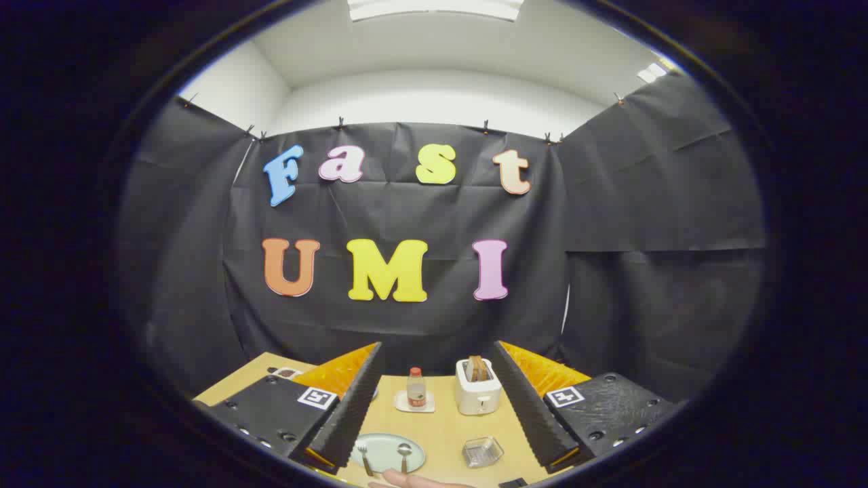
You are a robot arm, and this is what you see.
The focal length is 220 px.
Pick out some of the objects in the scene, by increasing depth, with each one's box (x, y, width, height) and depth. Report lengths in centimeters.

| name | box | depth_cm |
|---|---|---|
| white toaster | [455, 359, 47, 56] | 46.2 |
| bottle with red cap | [407, 367, 19, 40] | 50.1 |
| bread slice | [469, 355, 22, 27] | 55.7 |
| orange letter | [262, 239, 58, 58] | 84.5 |
| blue letter | [264, 144, 39, 63] | 91.6 |
| yellow letter | [347, 239, 81, 63] | 92.5 |
| pink letter | [319, 146, 45, 37] | 95.7 |
| pink letter | [472, 240, 36, 60] | 96.0 |
| yellow letter | [416, 144, 40, 40] | 101.1 |
| orange letter | [492, 150, 39, 45] | 104.2 |

